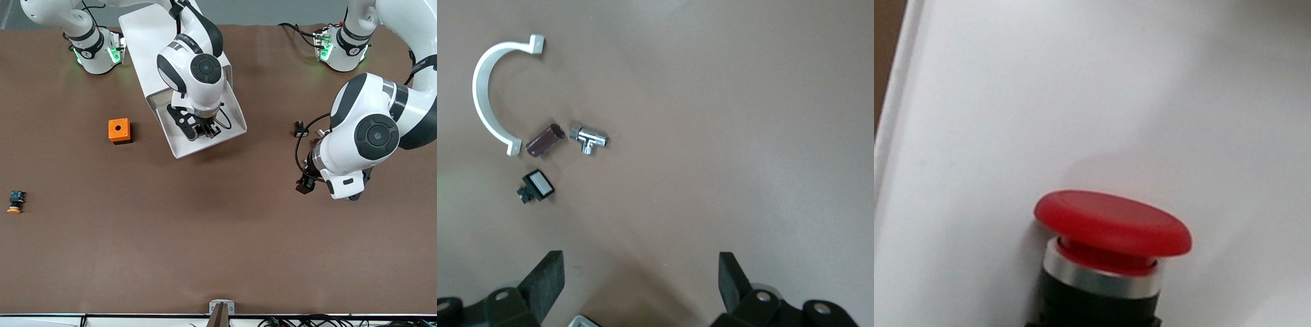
<question>Which is closer: the point at (1224, 219), the point at (1122, 297)?</question>
<answer>The point at (1122, 297)</answer>
<question>So how far away from us is the red-capped button at (1113, 220) in this picture, in centimeters?</question>
<answer>About 13.7 cm</answer>
<question>Give the depth of the point at (1021, 87) relative to the camera. In centimeters, please.</question>
<answer>About 15.5 cm</answer>
<question>Using depth, how far is the red-capped button at (1113, 220) from the point at (955, 96), in centimeters?</question>
<answer>About 5.2 cm</answer>
<question>Please estimate how far the point at (1264, 119) lies from the point at (1021, 87). In centimeters, please.</question>
<answer>About 6.8 cm</answer>
<question>Estimate how far the point at (1305, 142) lies from the point at (1224, 219) in the physical scene. In centimeters, please.</question>
<answer>About 3.2 cm</answer>
<question>Say the depth of the point at (1305, 142). In centimeters, please.</question>
<answer>About 16.6 cm</answer>
<question>Given 7 cm, is the point at (955, 96) nearer the camera than that?</question>
<answer>No</answer>
